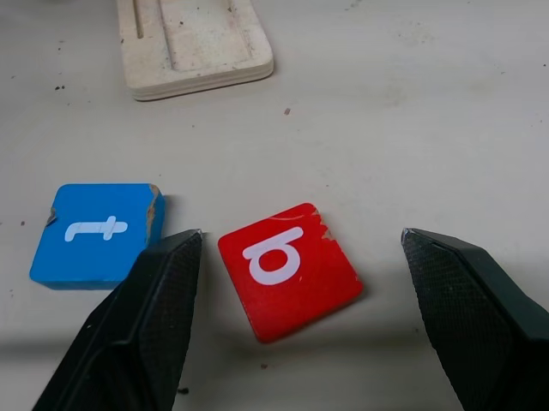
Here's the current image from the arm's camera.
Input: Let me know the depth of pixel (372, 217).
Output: 10.5 cm
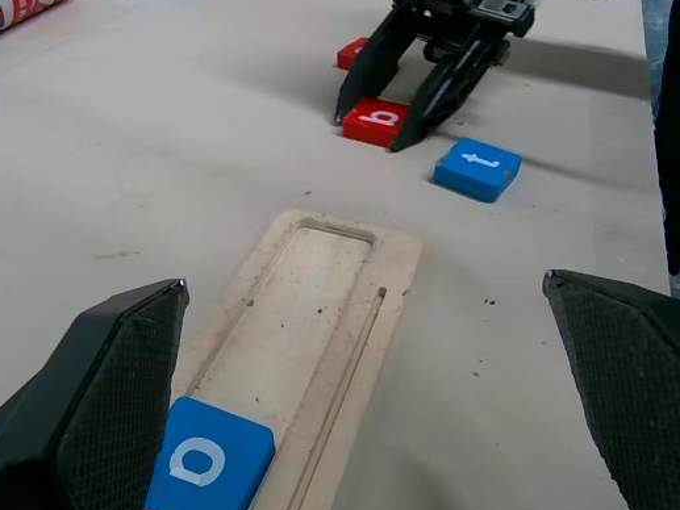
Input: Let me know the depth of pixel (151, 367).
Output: 8.2 cm
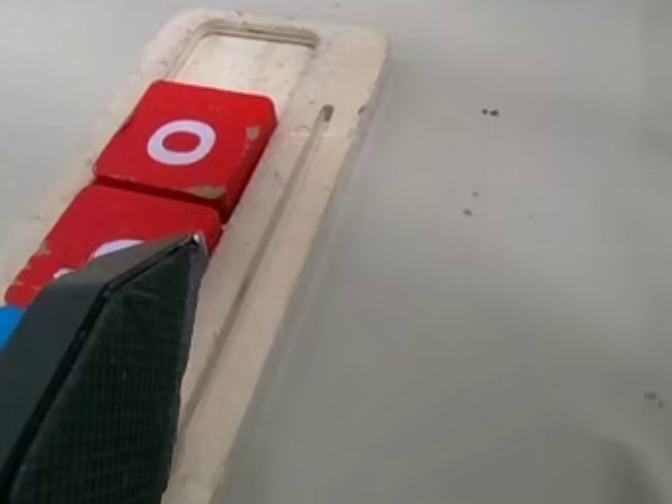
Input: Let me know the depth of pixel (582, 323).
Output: 14.5 cm
